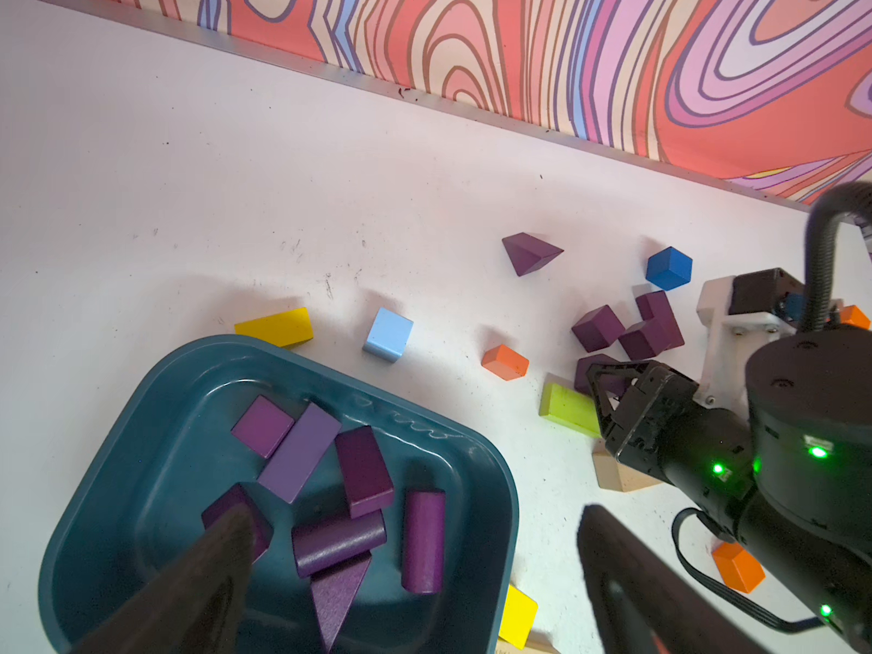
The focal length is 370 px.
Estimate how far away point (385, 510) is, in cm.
28.0
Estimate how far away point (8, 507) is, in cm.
22.3
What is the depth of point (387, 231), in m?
0.345
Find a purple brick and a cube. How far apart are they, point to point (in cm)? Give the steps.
Purple brick: pixel (288, 471), depth: about 25.3 cm
Cube: pixel (389, 332), depth: about 28.8 cm
Difference across the image: about 11.2 cm
Depth difference = 28.8 - 25.3 = 3.5 cm
Distance = sqrt(difference across the image^2 + depth difference^2) = sqrt(11.2^2 + 3.5^2) = 11.7 cm
